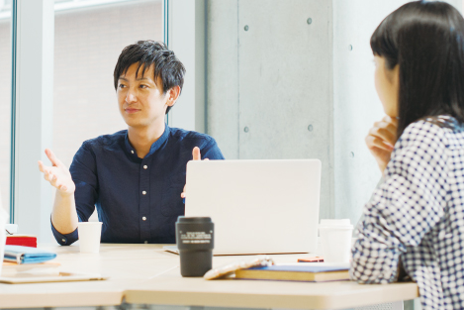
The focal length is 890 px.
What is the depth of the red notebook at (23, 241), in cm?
247.5
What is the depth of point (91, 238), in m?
2.549
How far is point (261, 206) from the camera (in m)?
2.271
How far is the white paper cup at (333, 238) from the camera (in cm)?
221.9
